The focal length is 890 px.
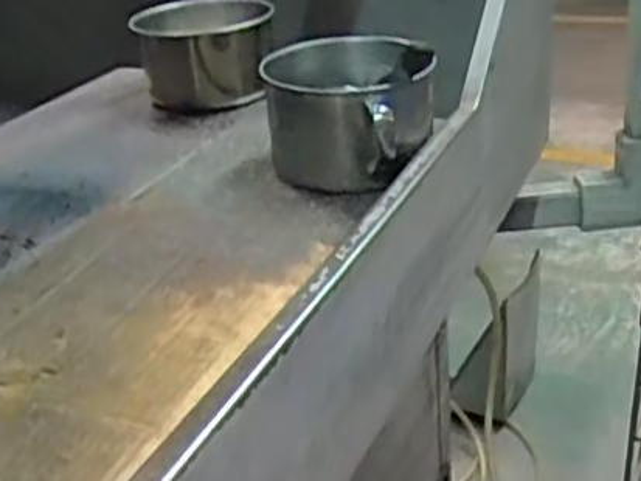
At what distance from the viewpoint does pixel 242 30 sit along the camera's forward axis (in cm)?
84.1

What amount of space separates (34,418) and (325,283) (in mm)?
171

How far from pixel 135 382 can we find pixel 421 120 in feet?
1.093

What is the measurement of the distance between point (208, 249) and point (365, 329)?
0.370 ft

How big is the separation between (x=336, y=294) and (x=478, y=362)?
4.440ft

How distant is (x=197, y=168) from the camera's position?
75.2cm

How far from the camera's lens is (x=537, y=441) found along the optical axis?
1.633m

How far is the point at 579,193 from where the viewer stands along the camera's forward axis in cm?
114.5

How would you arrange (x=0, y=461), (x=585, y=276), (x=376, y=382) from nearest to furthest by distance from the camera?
(x=0, y=461) < (x=376, y=382) < (x=585, y=276)

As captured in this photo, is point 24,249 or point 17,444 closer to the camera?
point 17,444

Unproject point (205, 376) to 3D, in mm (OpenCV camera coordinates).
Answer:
(-59, 70, 459)

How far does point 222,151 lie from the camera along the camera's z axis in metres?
0.771

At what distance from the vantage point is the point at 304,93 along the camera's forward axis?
0.640m

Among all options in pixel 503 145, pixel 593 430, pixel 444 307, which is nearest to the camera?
pixel 444 307

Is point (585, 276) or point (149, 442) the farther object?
point (585, 276)

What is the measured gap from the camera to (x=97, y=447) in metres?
0.416

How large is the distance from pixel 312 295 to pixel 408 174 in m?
0.172

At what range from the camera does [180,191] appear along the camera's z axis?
707mm

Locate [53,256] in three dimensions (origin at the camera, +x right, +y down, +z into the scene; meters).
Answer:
(-0.169, 0.010, 0.570)

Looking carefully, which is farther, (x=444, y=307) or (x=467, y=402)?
(x=467, y=402)

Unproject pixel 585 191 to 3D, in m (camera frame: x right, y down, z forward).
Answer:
(0.339, -0.062, 1.140)

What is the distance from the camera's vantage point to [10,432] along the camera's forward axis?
0.429m

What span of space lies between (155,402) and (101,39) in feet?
2.989
